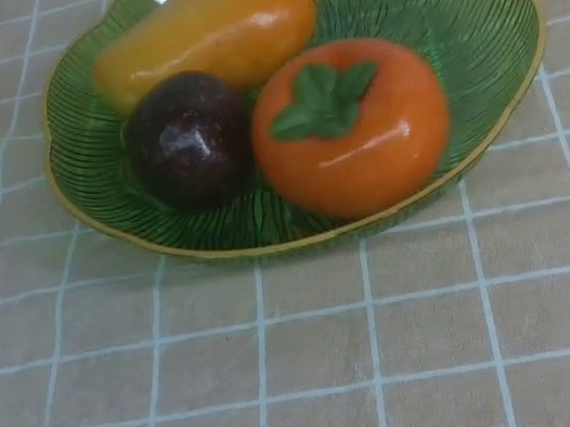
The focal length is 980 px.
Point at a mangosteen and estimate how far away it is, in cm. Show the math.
Location: (186, 137)
Endpoints: (183, 73), (193, 209)
Size in the image = √((193 - 183)² + (209 - 73)²) = 136 px
True size ≈ 6.2 cm
Depth = focal length × true size / size in the image = 980 × 6.2 / 136 = 44.7 cm
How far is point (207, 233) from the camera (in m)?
0.460
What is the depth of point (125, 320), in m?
0.449
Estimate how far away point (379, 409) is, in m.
0.385
